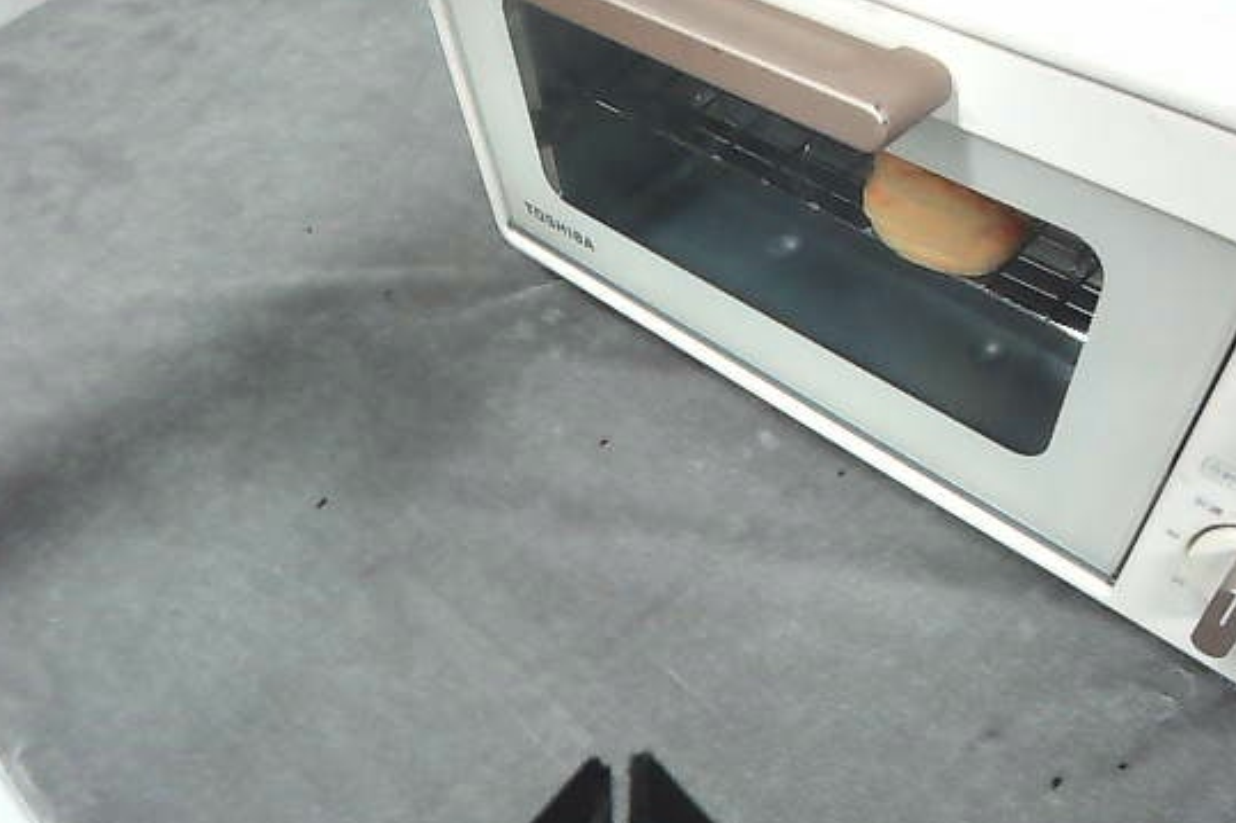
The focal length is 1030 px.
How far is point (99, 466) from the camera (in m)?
0.468
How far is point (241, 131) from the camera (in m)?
0.589
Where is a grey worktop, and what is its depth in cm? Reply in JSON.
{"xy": [324, 571], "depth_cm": 42.1}
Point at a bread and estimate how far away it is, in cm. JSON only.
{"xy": [941, 218], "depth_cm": 30.0}
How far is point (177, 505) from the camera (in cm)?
45.0
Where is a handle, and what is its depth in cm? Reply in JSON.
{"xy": [780, 60], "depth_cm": 24.9}
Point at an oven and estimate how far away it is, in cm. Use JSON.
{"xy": [1147, 296], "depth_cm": 24.8}
